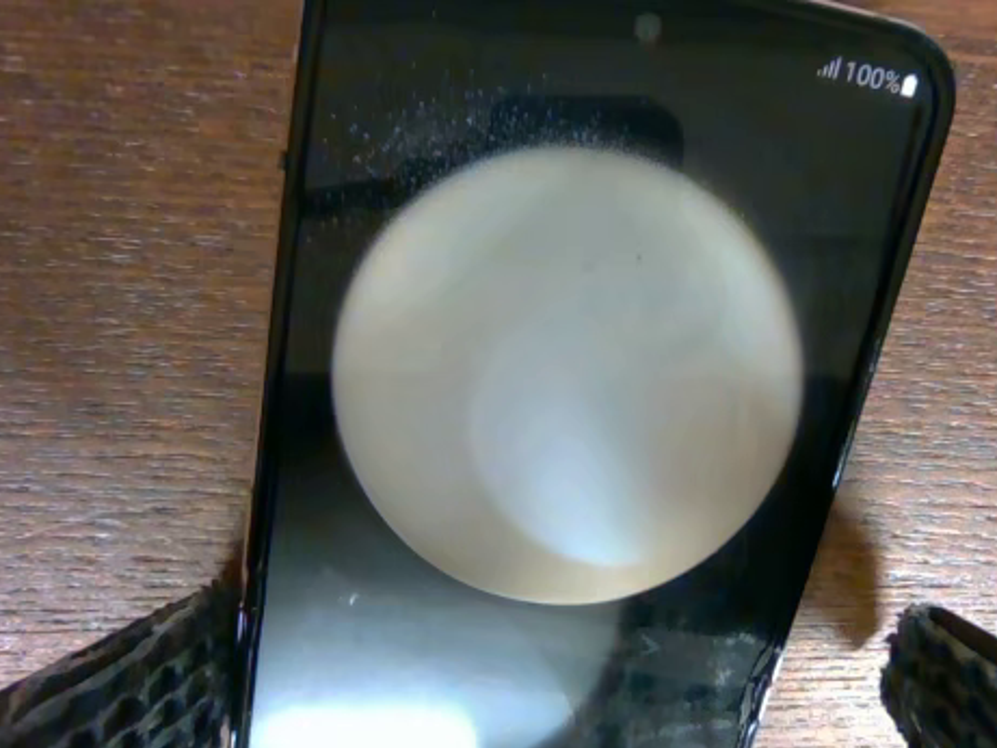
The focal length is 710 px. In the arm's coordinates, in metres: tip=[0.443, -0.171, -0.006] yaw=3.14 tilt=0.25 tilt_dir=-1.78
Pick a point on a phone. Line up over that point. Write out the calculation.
Phone: pixel (418, 677)
Where the gripper would land: (573, 630)
Error right in the picture ≈ -0.022 m
Error up in the picture ≈ -0.007 m
Picture right, in the arm's axes = (cos(yaw), sin(yaw)) = (cos(3.14), sin(3.14)) = (-1.000, 0.002)
Picture up, in the arm's axes = (-sin(yaw), cos(yaw)) = (-0.002, -1.000)
Move = error right × picture right + error up × picture up = -0.022 × (-1.000, 0.002) + (-0.007) × (-0.002, -1.000) = (0.022, 0.007) m
Goal = tip + move = (0.443, -0.171) + (0.022, 0.007) = (0.465, -0.164) m
Length of the move = √(0.022² + 0.007²) = 0.023 m
Already lined up (within 0.02 m)? 0.023 ≥ 0.02, so no
